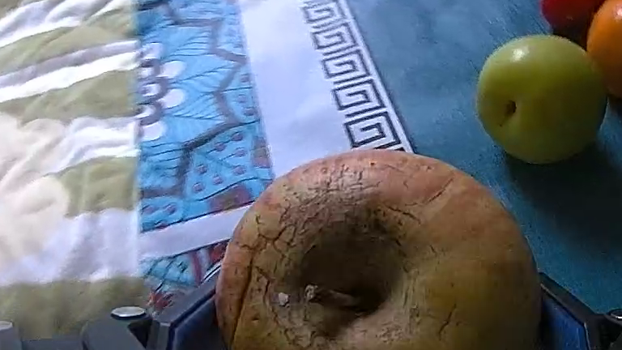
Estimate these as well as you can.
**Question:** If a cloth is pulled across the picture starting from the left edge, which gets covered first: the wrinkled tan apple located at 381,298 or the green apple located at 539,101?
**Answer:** the wrinkled tan apple

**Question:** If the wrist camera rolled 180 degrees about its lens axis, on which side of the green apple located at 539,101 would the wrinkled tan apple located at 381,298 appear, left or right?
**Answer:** right

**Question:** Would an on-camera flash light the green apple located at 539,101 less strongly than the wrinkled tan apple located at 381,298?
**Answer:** yes

